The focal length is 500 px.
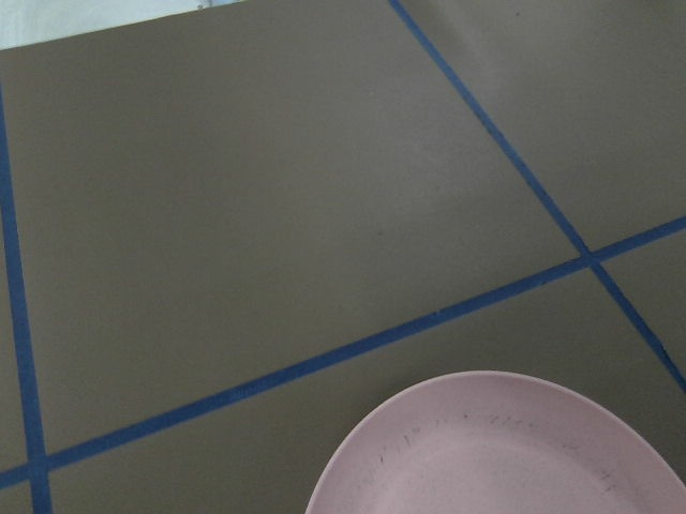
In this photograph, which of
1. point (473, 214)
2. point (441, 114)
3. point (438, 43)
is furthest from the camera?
point (438, 43)

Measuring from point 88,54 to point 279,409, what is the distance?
37.0 cm

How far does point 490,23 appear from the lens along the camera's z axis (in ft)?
1.669

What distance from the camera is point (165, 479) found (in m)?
0.290

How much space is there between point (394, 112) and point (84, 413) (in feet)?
1.088

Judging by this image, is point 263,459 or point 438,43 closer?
point 263,459

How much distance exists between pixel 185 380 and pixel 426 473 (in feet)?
0.520

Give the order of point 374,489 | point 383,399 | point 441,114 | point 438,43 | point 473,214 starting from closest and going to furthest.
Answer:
point 374,489
point 383,399
point 473,214
point 441,114
point 438,43

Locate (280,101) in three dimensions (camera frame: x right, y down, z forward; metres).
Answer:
(-0.056, -0.140, 0.438)

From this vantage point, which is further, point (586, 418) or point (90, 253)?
point (90, 253)

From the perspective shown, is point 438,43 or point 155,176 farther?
point 438,43

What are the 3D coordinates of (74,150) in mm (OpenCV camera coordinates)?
(-217, -88, 401)

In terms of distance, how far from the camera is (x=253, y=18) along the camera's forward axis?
489mm

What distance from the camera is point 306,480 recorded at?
293 millimetres

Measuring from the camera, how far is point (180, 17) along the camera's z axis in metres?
0.483

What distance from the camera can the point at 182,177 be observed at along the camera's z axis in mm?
394

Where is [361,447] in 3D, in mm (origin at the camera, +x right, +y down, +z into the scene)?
(10, 106, 283)

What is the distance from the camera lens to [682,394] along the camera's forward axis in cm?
32.9

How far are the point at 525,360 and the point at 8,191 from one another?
1.312 feet

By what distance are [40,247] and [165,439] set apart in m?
0.172

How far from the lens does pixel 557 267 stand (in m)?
0.373

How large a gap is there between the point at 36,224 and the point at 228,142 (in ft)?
0.512

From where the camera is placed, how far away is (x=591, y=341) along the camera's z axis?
0.344 metres
